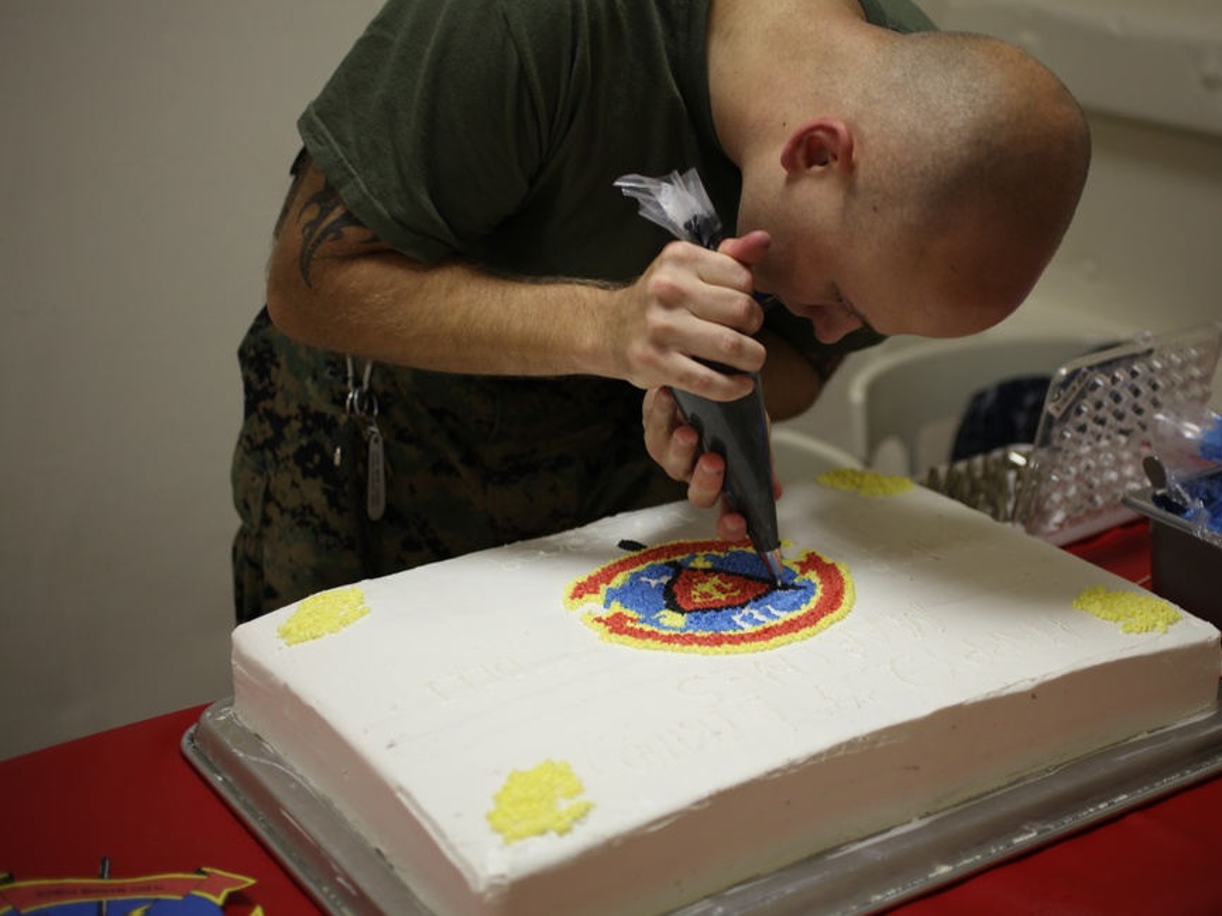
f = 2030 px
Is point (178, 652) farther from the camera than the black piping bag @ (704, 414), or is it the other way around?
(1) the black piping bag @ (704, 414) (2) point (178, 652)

2

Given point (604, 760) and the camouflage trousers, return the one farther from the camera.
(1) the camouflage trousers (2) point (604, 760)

1

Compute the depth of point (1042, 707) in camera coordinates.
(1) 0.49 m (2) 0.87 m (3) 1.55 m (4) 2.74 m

3

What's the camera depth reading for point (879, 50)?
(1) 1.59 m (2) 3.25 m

1

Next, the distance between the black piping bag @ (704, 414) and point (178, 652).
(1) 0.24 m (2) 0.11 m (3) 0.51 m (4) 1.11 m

4

